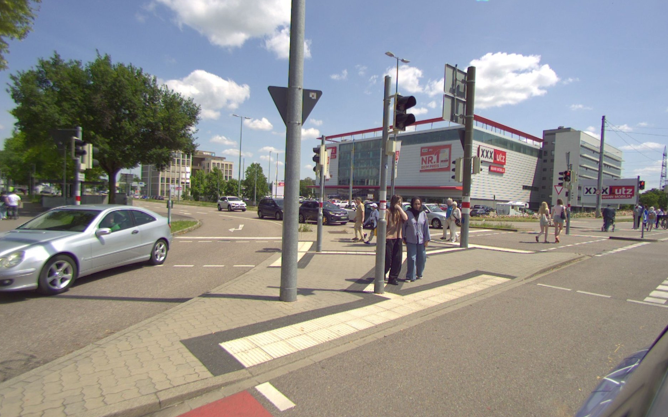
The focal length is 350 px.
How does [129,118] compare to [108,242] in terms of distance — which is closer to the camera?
[108,242]

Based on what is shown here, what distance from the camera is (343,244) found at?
12516 millimetres

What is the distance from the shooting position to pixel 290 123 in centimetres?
517

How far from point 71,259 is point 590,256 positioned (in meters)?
12.5

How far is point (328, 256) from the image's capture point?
9.74 meters

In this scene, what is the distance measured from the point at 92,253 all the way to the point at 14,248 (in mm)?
1102

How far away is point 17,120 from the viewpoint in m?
22.0

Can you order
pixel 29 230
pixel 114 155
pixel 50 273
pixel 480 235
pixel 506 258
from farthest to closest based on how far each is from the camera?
pixel 114 155
pixel 480 235
pixel 506 258
pixel 29 230
pixel 50 273

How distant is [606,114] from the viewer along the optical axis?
41.8 meters

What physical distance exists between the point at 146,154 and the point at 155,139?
187 centimetres

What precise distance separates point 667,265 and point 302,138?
32.2ft

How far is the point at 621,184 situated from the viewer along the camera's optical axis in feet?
200

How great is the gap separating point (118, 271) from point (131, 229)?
89 cm

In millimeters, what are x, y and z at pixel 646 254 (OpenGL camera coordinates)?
(9423, -1340, -10717)

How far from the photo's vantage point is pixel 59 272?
5.75 meters

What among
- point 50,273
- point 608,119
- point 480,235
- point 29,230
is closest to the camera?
point 50,273

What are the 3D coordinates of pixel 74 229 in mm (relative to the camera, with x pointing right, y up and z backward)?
(-4655, -371, -6298)

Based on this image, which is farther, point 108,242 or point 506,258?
point 506,258

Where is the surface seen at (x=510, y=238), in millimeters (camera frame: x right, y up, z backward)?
(7641, -1227, -15312)

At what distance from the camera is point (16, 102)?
23.4 m

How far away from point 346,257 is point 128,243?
5233 mm

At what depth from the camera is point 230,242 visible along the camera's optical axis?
12.9 meters

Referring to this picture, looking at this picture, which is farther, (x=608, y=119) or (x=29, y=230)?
(x=608, y=119)
